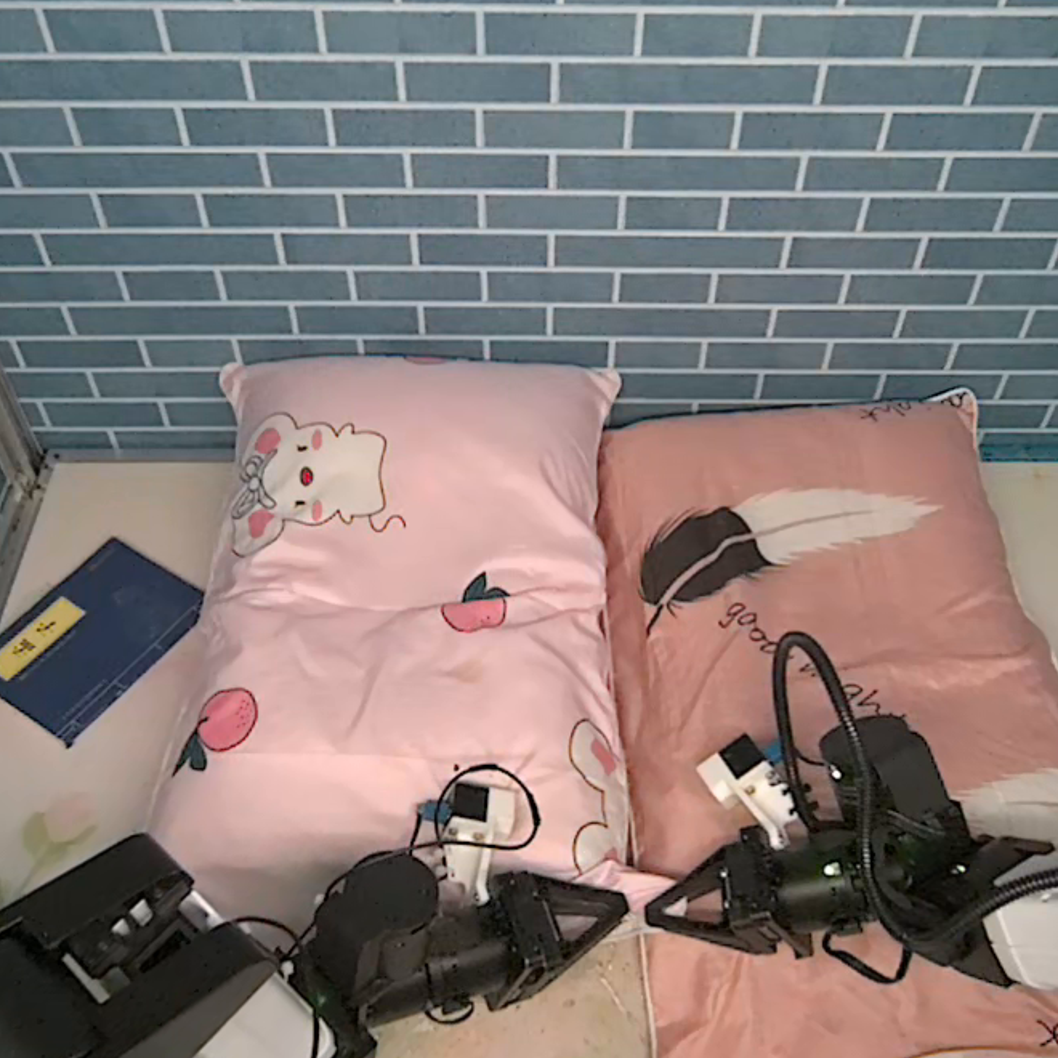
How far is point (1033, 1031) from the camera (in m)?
0.856
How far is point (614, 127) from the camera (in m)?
0.986
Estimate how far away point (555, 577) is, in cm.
100.9
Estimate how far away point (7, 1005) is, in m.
0.475
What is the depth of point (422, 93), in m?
0.969
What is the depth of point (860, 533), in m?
1.080
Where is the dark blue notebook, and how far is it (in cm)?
(103, 625), 108.9 cm
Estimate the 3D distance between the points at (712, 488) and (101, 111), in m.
0.617
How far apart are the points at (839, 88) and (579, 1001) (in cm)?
74.7
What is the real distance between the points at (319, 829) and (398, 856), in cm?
14.0
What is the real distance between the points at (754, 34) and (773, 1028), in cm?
75.3
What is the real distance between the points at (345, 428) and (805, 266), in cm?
45.1
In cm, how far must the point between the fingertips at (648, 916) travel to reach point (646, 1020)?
9.1
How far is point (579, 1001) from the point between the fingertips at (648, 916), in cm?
10.5
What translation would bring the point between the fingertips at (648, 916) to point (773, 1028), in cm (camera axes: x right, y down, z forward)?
9.1, 8.6, 1.7
